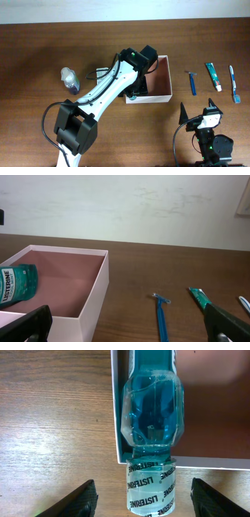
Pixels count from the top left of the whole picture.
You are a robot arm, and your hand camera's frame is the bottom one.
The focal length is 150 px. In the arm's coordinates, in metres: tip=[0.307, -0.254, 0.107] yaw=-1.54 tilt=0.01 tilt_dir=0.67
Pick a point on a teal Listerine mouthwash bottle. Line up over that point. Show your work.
Teal Listerine mouthwash bottle: pixel (152, 415)
Going straight down, the gripper lands at: (144, 487)
Offset right in the image ≈ 0.004 m
Offset up in the image ≈ 0.045 m
Image right, in the arm's axes = (cos(yaw), sin(yaw)) = (cos(-1.54), sin(-1.54)) = (0.031, -1.000)
Image up, in the arm's axes = (-sin(yaw), cos(yaw)) = (1.000, 0.031)
Move = offset right · image right + offset up · image up = 0.004 · (0.031, -1.000) + 0.045 · (1.000, 0.031) = (0.045, -0.003) m
Target = tip + move = (0.307, -0.254) + (0.045, -0.003) = (0.352, -0.257) m
Distance to move = √(0.045² + (-0.003)²) = 0.045 m
Lined up to begin with (within 0.02 m)? 0.045 ≥ 0.02, so no
